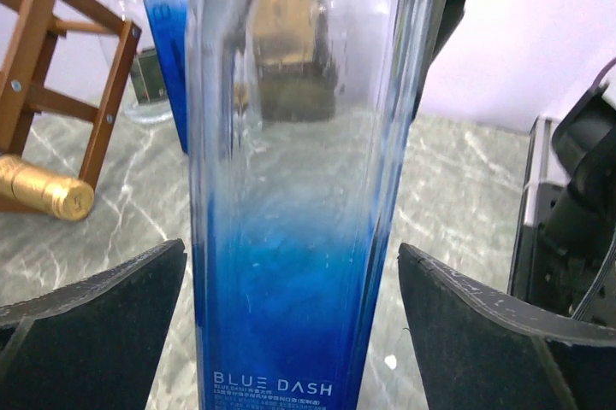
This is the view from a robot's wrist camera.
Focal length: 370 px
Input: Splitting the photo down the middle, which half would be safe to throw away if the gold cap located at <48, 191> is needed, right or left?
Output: Right.
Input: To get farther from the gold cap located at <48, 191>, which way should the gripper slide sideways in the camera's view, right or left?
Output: Right.
